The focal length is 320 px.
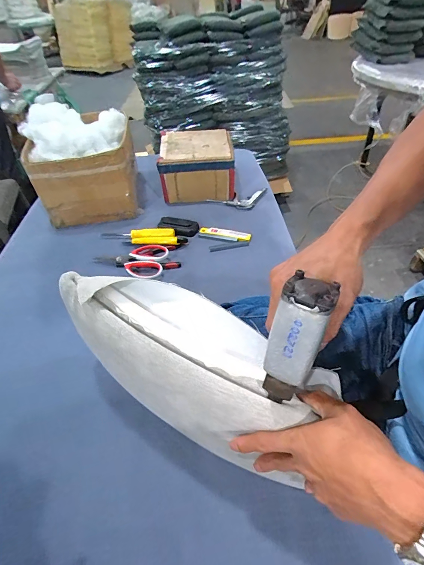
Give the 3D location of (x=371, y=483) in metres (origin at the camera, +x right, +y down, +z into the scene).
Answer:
(0.117, 0.147, 0.234)

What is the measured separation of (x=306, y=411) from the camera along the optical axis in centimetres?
31.2

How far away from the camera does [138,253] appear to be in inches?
30.38

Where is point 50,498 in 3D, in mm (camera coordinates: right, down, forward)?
(-224, 299, 442)

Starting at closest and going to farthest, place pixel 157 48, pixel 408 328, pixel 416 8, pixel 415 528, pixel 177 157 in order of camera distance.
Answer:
pixel 415 528 < pixel 408 328 < pixel 177 157 < pixel 416 8 < pixel 157 48

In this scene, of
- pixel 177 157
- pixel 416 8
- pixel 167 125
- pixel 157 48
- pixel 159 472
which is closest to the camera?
pixel 159 472

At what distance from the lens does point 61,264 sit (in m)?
0.772

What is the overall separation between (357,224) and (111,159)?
67.2 cm

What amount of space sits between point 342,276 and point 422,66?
2.012 m

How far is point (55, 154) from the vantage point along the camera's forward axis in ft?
2.647

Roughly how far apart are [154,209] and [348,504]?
0.845 meters

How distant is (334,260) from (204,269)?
1.599ft

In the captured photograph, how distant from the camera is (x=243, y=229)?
840 millimetres

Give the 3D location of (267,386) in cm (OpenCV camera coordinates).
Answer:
(5.6, 10.4, 31.8)

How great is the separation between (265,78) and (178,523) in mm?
2175

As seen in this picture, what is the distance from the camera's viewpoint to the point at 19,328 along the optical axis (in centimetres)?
61.7

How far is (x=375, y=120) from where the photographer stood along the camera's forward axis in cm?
204.3

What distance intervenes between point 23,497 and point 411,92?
84.67 inches

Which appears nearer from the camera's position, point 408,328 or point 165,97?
point 408,328

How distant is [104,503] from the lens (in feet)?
1.424

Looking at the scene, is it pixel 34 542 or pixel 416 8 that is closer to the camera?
pixel 34 542

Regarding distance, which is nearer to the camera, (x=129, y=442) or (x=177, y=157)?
(x=129, y=442)

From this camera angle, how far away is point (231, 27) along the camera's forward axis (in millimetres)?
1781
